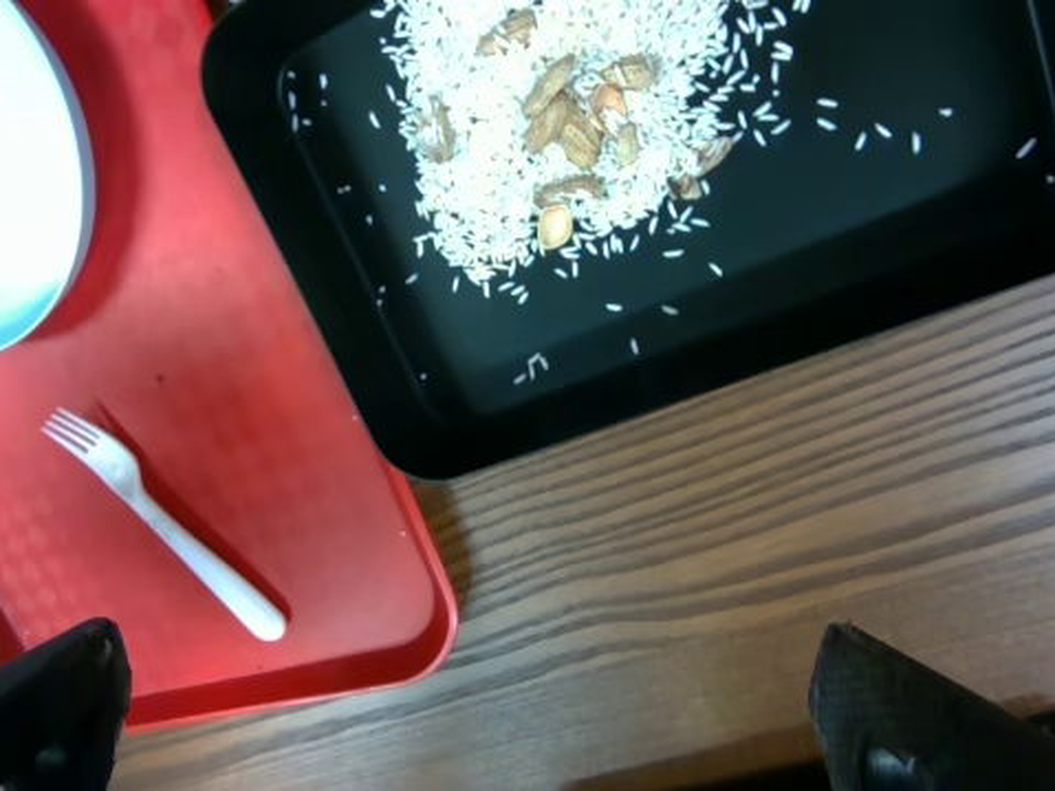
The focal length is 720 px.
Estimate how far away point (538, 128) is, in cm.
26.4
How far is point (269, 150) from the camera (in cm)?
27.6
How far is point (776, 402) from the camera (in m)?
0.282
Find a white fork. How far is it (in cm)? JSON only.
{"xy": [86, 441], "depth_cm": 35.7}
